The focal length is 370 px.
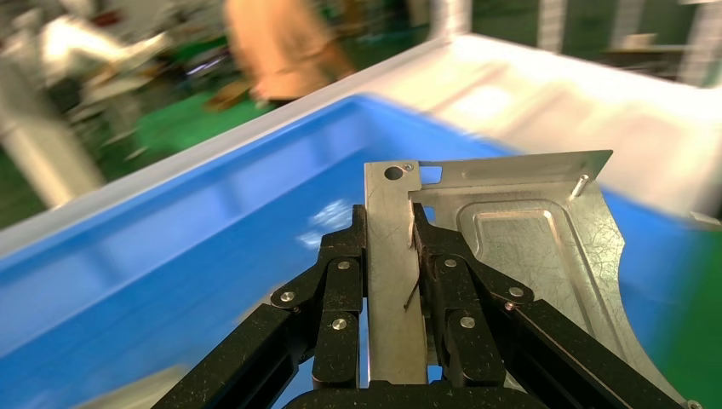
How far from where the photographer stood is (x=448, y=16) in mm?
661

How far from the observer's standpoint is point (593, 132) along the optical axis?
46.8 centimetres

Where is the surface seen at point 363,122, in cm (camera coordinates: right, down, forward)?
(0.2, -10.4, 44.3)

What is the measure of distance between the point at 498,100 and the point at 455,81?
0.08m

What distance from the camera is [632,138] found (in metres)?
0.45

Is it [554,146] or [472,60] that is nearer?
[554,146]

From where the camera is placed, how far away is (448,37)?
2.220ft

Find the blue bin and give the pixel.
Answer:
[170, 256]

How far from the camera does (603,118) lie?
486mm

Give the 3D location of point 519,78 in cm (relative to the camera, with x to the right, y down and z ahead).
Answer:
(24.6, -20.3, 57.4)

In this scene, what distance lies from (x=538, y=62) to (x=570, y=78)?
65 millimetres

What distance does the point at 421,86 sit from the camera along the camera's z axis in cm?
57.9

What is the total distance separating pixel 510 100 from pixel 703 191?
0.826 feet

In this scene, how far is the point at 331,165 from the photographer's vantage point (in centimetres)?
44.3

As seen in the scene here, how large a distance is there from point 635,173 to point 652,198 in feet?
0.15

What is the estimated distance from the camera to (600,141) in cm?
45.4
